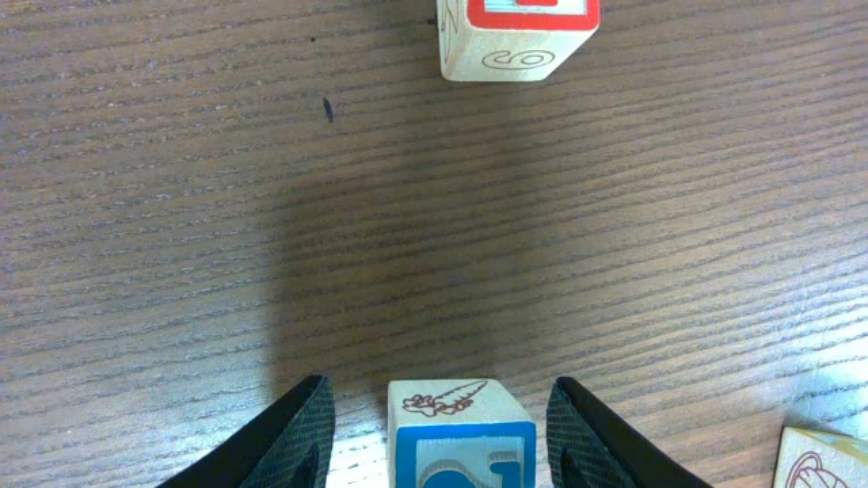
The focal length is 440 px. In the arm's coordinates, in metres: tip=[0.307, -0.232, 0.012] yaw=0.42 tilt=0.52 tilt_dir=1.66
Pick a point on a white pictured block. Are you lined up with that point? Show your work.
White pictured block: pixel (821, 458)
Going straight down, the gripper lands at: (433, 399)
Error right in the picture ~ 0.113 m
Error up in the picture ~ -0.025 m
Picture right, in the arm's axes = (cos(yaw), sin(yaw)) = (cos(0.42), sin(0.42)) = (0.913, 0.408)
Picture up, in the arm's axes = (-sin(yaw), cos(yaw)) = (-0.408, 0.913)
Move = error right * picture right + error up * picture up = 0.113 * (0.913, 0.408) + (-0.025) * (-0.408, 0.913) = (0.113, 0.023) m
Target = tip + move = (0.307, -0.232) + (0.113, 0.023) = (0.420, -0.209) m
Length of the move = sqrt(0.113**2 + 0.023**2) = 0.115 m
Lined up (within 0.02 m)? 0.115 >= 0.02, so no
